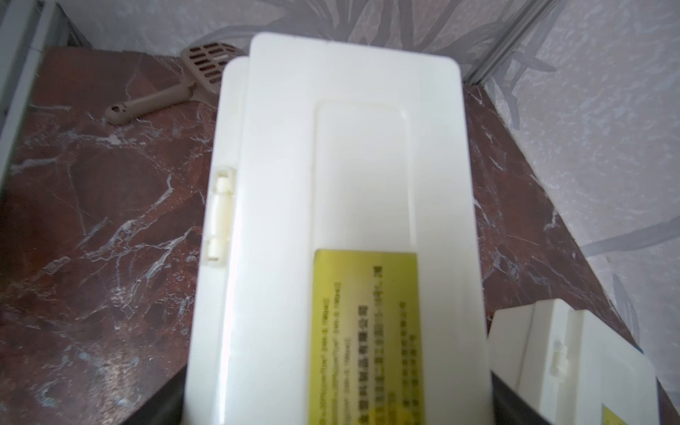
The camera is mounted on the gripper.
Query: Estimate the camera's range to the spot at pixel (x=474, y=260).
Result: 6.9cm
Query: Estimate the camera's range to the spot at pixel (x=379, y=369).
Result: 5.7cm
Query: Estimate the camera's range to the spot at pixel (x=291, y=267).
Result: 6.2cm
Query: Estimate the camera's range to the spot at pixel (x=466, y=48).
Result: 50.0cm
Query: Estimate the camera's range to the spot at pixel (x=588, y=293).
Result: 35.7cm
Query: Estimate the camera's range to the spot at pixel (x=57, y=311).
Result: 18.9cm
